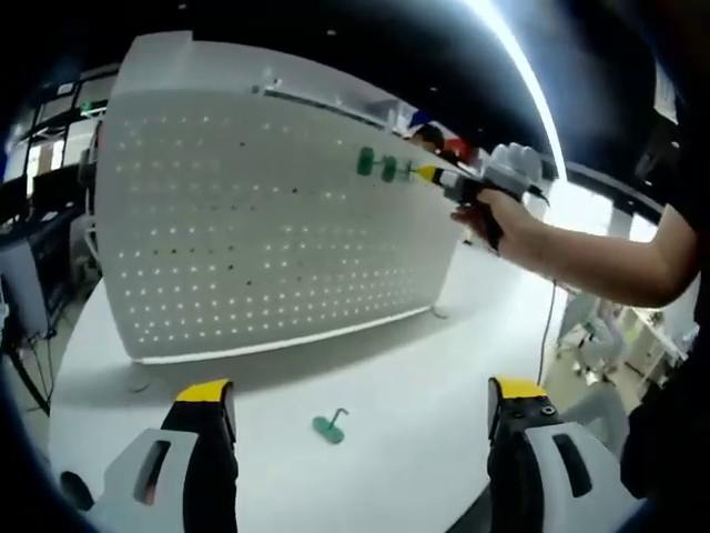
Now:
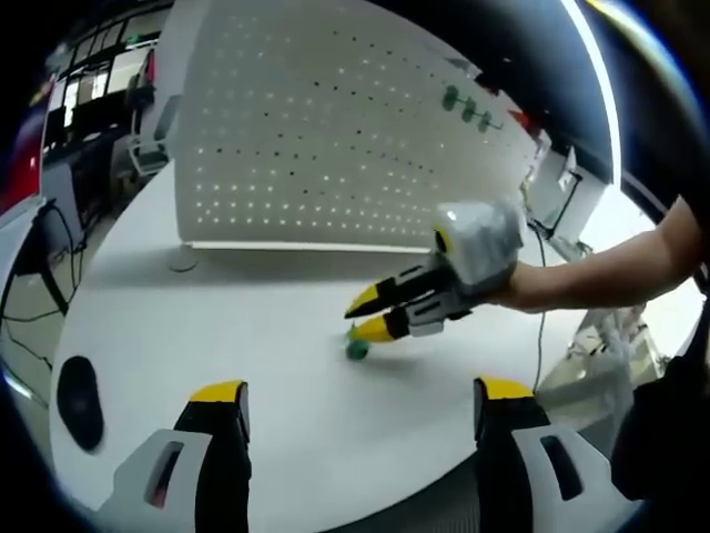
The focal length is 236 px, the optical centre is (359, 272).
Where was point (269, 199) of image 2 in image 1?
[213, 297]
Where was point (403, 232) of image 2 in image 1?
[359, 300]
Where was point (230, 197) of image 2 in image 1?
[175, 298]
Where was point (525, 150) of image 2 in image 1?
hidden
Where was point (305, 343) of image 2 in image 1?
[276, 442]
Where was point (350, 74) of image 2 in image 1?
[272, 148]
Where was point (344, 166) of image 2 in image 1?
[283, 249]
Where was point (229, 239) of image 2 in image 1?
[184, 338]
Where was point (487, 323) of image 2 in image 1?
[465, 372]
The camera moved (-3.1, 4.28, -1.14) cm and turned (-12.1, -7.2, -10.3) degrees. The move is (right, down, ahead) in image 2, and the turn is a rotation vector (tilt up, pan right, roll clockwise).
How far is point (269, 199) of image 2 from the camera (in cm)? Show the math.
In image 1: (213, 297)
Lens distortion: too large to triangulate
Depth by eye ≈ 30.6 cm
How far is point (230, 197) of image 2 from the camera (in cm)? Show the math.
In image 1: (175, 298)
Lens distortion: too large to triangulate
Depth by eye ≈ 27.8 cm
